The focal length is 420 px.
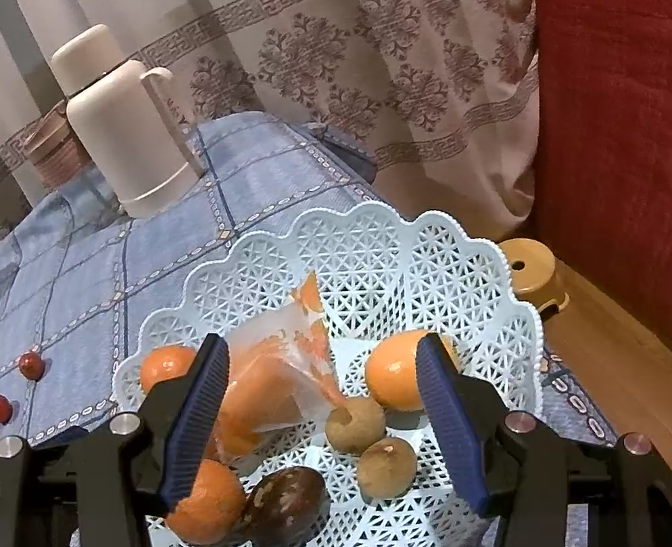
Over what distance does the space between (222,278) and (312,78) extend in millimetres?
512

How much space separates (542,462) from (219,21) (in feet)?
2.436

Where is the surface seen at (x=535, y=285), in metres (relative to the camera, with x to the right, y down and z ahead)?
(0.484, 0.036, 0.927)

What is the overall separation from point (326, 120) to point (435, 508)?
653mm

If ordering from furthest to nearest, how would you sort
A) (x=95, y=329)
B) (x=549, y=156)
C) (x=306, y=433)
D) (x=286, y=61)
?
(x=549, y=156) > (x=286, y=61) > (x=95, y=329) > (x=306, y=433)

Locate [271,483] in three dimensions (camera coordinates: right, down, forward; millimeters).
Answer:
(-27, 91, 161)

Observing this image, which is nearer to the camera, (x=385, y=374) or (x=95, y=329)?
(x=385, y=374)

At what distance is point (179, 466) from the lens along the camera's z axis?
7.4cm

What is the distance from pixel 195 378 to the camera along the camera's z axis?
0.098 m

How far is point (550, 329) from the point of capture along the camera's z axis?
3.139ft

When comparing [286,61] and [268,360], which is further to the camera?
[286,61]

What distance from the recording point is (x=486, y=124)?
33.70 inches

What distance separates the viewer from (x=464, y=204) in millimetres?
952

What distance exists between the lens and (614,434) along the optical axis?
0.153 metres

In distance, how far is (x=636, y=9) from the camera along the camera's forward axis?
0.513 meters

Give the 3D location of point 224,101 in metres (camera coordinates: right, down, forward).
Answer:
(-0.202, -0.310, 0.688)

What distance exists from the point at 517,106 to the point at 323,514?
94.8 centimetres

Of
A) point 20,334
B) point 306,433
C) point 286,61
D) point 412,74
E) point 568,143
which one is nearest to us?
point 306,433

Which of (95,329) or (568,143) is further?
(568,143)

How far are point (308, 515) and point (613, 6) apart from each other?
3.059ft

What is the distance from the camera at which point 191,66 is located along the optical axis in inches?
24.94

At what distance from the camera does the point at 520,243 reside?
1.024 meters

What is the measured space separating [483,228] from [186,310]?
2.994ft
